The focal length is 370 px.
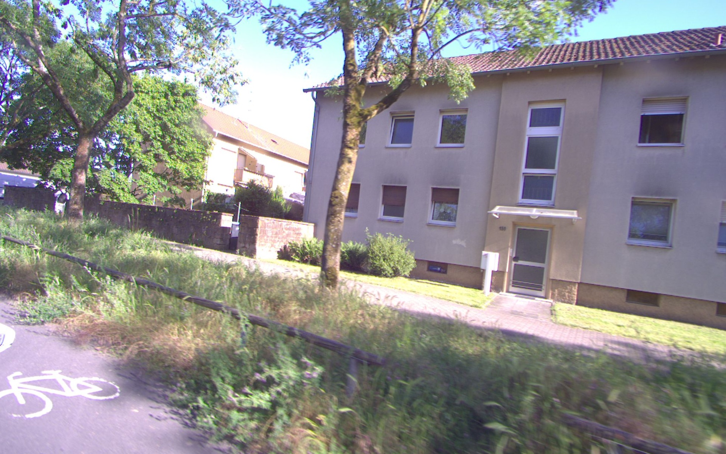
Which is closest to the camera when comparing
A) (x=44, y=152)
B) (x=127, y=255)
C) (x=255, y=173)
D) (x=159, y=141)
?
(x=127, y=255)

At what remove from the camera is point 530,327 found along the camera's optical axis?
7459 millimetres

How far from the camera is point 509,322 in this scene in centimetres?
763

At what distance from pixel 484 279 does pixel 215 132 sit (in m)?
23.4

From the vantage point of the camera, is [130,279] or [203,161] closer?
[130,279]

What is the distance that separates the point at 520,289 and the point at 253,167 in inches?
1031

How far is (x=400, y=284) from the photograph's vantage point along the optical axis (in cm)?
1066

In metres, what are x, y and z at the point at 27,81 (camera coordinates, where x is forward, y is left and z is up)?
(15.16, 13.72, 6.10)

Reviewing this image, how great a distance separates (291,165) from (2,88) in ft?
74.3

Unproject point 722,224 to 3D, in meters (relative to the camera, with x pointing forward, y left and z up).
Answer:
(10.24, -9.82, 0.33)

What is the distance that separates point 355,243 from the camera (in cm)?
1503

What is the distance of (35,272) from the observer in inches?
234

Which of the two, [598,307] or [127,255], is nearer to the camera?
[127,255]

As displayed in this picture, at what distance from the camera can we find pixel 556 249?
1150 cm

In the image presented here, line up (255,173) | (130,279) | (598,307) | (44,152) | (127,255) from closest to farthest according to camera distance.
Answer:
1. (130,279)
2. (127,255)
3. (598,307)
4. (44,152)
5. (255,173)

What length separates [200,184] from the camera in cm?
2521

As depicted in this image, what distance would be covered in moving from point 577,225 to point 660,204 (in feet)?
7.61

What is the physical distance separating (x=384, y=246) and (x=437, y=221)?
2.94m

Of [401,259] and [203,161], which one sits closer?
[401,259]

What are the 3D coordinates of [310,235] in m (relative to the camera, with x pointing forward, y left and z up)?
(15.46, 2.26, 0.08)

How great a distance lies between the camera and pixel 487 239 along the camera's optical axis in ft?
40.9

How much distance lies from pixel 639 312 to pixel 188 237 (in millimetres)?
15689

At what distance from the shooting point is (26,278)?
570 cm
